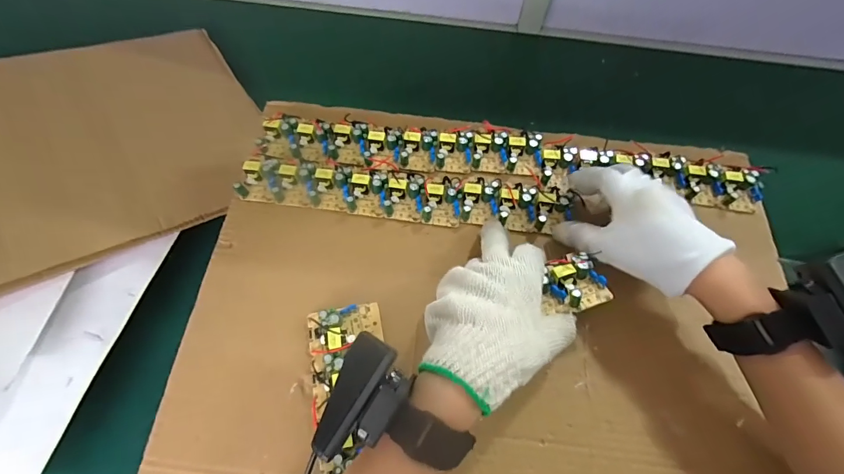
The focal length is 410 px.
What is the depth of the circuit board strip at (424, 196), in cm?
39.0
